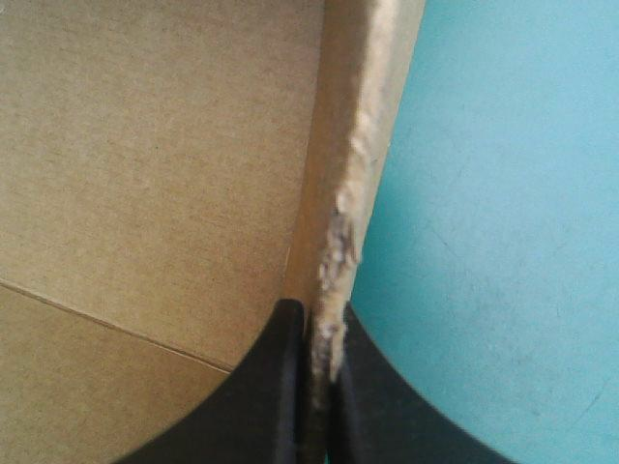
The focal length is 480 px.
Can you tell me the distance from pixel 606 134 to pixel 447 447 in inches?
13.18

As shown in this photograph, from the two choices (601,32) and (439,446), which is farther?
(601,32)

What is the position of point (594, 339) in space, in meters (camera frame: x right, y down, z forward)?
(0.183, 0.083, 0.308)

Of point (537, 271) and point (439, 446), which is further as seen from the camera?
point (537, 271)

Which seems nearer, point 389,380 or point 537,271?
point 389,380

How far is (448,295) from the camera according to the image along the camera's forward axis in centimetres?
33.0

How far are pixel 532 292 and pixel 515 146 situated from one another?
10.2 centimetres

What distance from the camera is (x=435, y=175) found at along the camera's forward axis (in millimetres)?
347

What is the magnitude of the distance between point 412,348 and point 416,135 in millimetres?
152

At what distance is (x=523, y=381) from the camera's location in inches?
12.28

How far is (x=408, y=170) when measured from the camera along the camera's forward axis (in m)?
0.351

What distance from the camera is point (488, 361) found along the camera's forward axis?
12.52 inches

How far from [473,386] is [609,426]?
8.3 centimetres

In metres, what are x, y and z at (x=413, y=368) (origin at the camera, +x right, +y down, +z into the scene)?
(0.071, 0.108, 0.326)

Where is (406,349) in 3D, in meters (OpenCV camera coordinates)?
(0.067, 0.096, 0.329)

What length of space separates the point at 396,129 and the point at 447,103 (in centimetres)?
4.1

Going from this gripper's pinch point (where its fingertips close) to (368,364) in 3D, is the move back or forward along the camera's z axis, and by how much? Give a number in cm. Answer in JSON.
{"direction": "back", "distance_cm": 3.4}

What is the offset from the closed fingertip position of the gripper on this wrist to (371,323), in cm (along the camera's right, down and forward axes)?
(4.3, 4.8, 21.4)

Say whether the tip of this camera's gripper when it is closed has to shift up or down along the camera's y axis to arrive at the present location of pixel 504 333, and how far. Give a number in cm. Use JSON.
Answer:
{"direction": "down", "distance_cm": 5.1}

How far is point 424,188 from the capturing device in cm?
34.7

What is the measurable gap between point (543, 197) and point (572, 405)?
13.5 cm

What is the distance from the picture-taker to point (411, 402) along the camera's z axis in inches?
2.99

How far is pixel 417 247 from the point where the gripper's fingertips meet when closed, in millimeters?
231

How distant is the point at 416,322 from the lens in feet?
1.086

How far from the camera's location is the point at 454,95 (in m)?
0.352
